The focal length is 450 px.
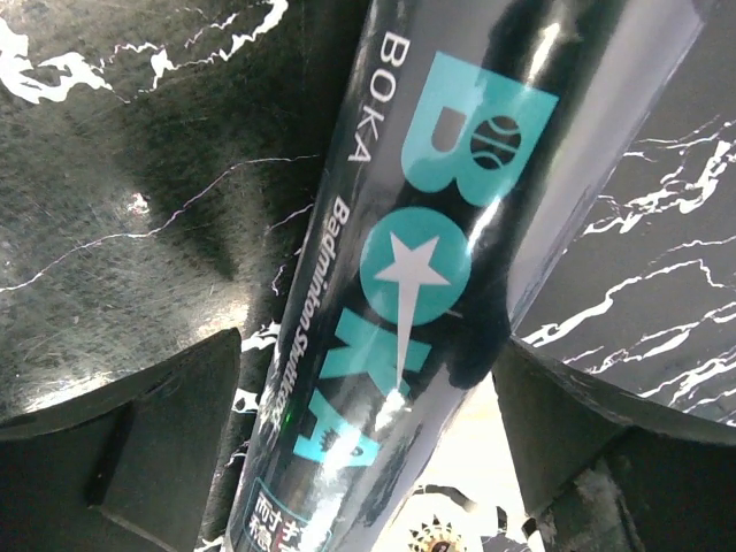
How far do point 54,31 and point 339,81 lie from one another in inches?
2.76

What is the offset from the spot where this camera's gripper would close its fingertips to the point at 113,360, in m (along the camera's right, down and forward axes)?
(-0.093, 0.011, 0.016)

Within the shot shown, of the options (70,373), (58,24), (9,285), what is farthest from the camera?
(70,373)

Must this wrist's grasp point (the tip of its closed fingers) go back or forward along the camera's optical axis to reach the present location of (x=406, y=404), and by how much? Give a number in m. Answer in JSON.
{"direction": "back", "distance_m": 0.034}

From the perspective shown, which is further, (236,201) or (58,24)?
(236,201)

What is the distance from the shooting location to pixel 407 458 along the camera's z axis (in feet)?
0.419

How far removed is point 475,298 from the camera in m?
0.100

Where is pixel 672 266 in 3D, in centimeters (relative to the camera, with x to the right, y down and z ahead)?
(14.5, -0.7, 21.2)

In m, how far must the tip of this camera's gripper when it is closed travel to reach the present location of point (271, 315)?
0.042

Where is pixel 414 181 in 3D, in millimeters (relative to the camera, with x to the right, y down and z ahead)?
(9, -20, 90)

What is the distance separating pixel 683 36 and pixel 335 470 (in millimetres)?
130

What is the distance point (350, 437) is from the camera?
0.122 meters

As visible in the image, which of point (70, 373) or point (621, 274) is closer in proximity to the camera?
point (70, 373)

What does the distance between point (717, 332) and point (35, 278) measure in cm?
33.1

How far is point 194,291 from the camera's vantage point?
6.17 inches

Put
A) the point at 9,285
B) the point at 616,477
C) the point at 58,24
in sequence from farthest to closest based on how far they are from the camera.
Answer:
the point at 9,285 > the point at 58,24 > the point at 616,477

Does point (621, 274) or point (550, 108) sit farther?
point (621, 274)

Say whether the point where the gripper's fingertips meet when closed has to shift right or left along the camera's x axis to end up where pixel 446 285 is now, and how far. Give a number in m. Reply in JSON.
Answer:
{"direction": "right", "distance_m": 0.019}

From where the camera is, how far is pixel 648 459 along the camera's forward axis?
0.210 feet

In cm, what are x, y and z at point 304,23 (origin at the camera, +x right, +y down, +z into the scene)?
(-1.7, -6.8, 11.7)

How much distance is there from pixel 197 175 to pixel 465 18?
0.090 m

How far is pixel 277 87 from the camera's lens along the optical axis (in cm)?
12.5

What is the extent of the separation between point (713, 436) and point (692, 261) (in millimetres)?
187

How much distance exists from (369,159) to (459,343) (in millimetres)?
47

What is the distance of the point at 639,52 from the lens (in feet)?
0.258

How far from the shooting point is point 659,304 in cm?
22.7

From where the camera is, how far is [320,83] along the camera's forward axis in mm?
127
